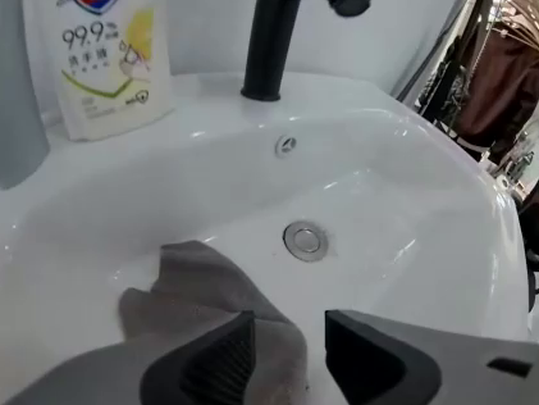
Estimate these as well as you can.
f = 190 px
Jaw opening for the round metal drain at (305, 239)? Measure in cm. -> 5.7 cm
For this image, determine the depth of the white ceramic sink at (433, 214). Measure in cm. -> 29.6 cm
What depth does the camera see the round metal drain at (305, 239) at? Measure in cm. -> 24.5 cm
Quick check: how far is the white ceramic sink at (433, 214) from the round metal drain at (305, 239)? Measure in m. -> 0.240 m
